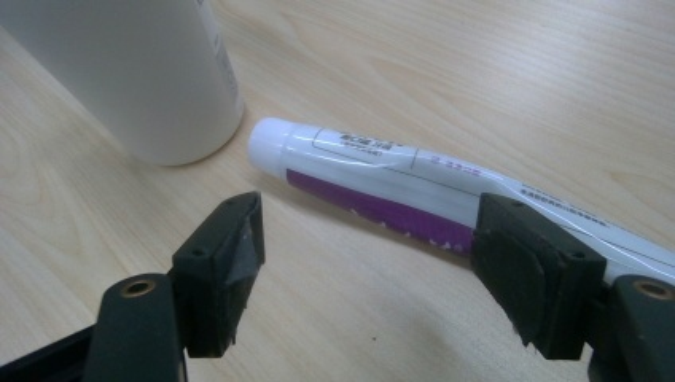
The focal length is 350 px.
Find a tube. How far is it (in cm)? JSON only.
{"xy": [398, 187], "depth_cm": 14.4}
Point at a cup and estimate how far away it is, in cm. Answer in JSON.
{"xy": [136, 72], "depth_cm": 13.5}
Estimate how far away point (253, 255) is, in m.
0.090
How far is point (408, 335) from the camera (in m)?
0.137
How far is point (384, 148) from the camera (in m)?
0.146
